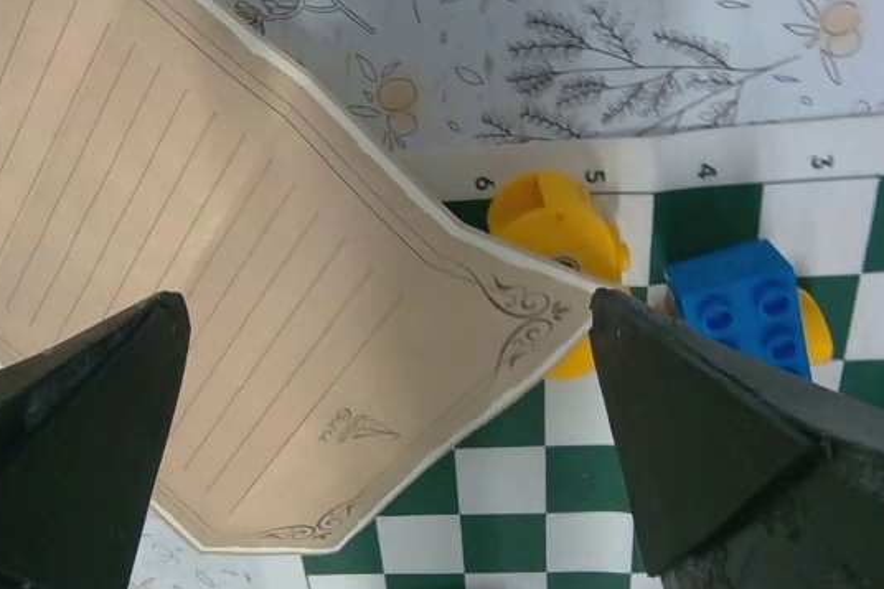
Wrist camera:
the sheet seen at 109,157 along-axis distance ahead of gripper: 93 mm
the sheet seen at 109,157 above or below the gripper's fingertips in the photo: above
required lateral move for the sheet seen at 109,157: left
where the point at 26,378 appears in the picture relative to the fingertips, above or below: below
